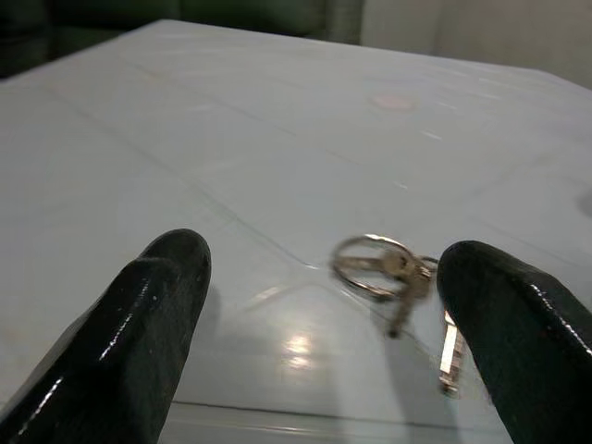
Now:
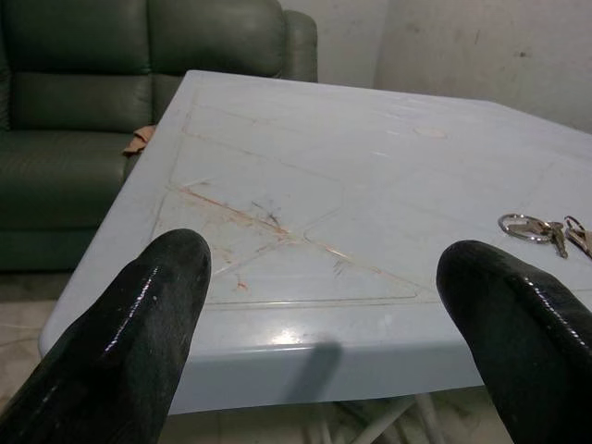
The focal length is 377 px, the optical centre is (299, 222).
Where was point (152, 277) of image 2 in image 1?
on the gripper
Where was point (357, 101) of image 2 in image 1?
[339, 59]
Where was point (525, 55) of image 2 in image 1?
out of view
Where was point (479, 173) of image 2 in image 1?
[398, 159]
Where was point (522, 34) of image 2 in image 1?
out of view
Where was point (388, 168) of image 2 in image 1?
[250, 140]
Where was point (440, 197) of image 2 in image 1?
[271, 188]
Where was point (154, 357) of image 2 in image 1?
on the gripper
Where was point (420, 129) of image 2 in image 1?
[385, 96]
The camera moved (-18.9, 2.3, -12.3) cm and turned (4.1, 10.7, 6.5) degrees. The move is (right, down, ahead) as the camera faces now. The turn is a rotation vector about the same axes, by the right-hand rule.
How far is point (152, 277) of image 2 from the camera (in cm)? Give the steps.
Same point in image 1: it moves with the camera, so can't triangulate
Estimated depth ≈ 7.4 cm
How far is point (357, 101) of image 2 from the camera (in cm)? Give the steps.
Same point in image 1: (339, 59)
Lens distortion: small
Corrected for the turn = (339, 59) rotated by (-4.1, -10.7, -6.5) degrees = (252, 90)
Shift in x = 252 - 357 = -105 px
Pixels from centre = 252 - 299 = -47 px
Depth = (focal length × move right - pixels from centre × move ahead) / shift = (377 × (-18.9) - (-47) × (-12.3)) / (-105) = (-7125.3 - 578.1) / (-105) = -7703.4 / (-105) = 73.4 cm
